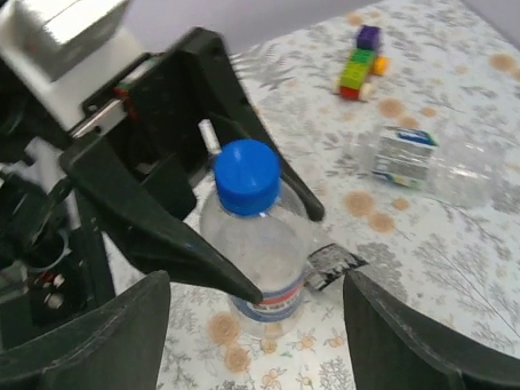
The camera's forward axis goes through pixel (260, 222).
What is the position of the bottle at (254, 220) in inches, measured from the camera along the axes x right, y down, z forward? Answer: (-0.1, 0.0, 8.5)
